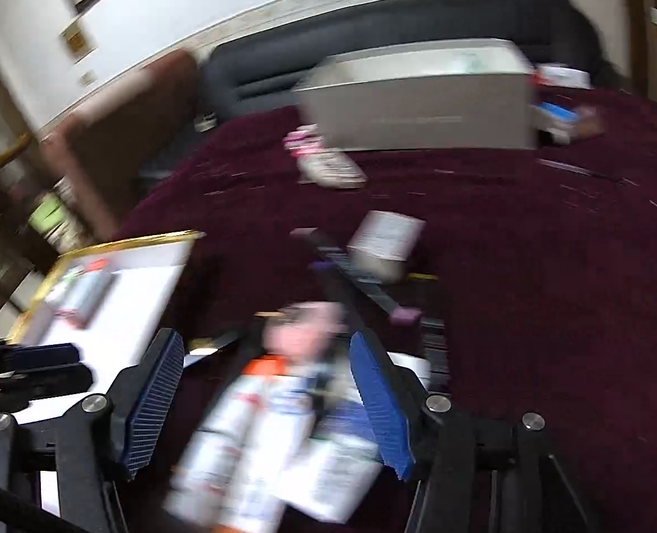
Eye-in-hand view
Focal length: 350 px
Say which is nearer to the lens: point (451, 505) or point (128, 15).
point (451, 505)
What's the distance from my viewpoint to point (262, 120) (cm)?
63.1
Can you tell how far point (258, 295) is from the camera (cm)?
30.9
